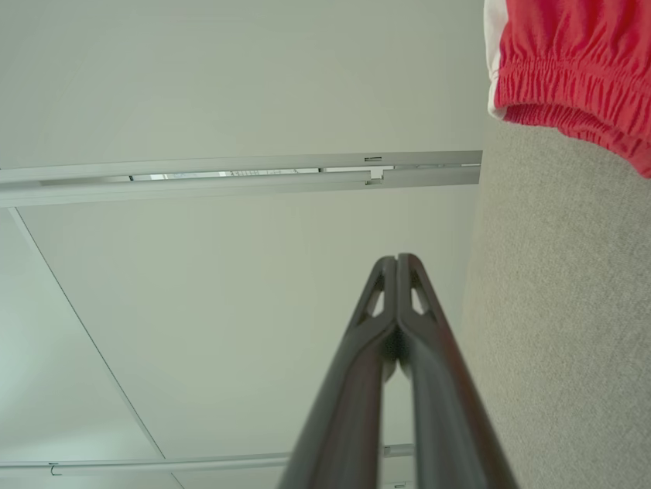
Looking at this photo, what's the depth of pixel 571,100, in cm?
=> 14.1 cm
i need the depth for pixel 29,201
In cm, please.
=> 88.0 cm
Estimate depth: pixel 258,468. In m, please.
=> 1.419 m
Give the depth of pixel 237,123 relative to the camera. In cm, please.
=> 76.5 cm
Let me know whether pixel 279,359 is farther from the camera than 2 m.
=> no
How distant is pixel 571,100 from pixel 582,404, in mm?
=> 180 mm
